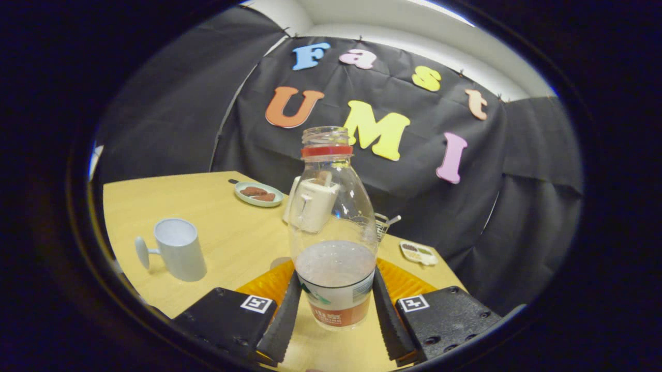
> What's the depth of pixel [367, 144] in this frame?
around 31.0 inches
> Work out which of pixel [256, 305] and pixel [284, 94] is closer to the camera.
pixel [256, 305]
> Let me know the depth of pixel [369, 244].
around 3.9 inches
> I'd like the distance from the camera to pixel [357, 317].
around 4.3 inches
> How far away does pixel [401, 139] sit from the point where this was shot?
around 30.2 inches
